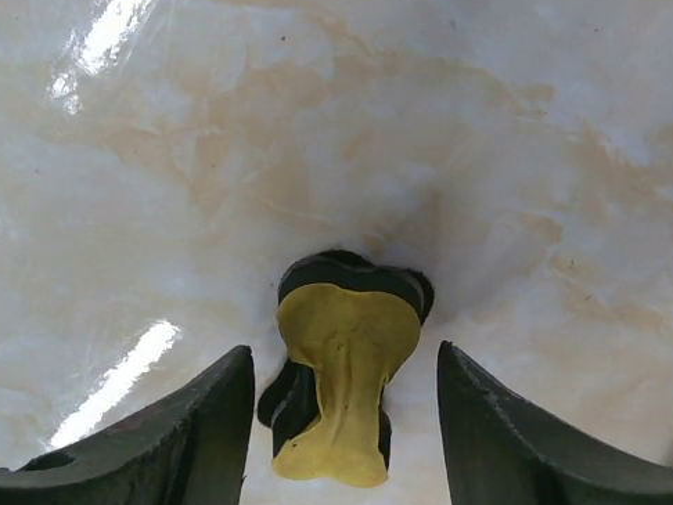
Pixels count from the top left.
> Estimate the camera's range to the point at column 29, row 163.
13.0cm
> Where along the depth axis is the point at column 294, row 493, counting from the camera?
19.8cm
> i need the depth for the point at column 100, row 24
11.5cm
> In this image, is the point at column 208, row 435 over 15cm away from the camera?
nope
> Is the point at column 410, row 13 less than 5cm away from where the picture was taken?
nope
